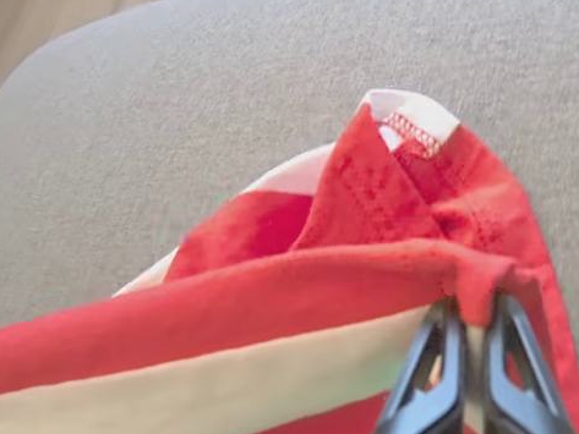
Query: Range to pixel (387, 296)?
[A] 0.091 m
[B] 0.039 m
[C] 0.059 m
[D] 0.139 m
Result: [D] 0.139 m
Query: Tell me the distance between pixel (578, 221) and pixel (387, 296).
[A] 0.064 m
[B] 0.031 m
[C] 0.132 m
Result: [A] 0.064 m
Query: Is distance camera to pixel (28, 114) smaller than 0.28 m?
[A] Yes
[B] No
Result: [B] No
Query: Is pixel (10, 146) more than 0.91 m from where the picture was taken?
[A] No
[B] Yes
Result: [A] No
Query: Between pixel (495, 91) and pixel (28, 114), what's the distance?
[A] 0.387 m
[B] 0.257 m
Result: [A] 0.387 m
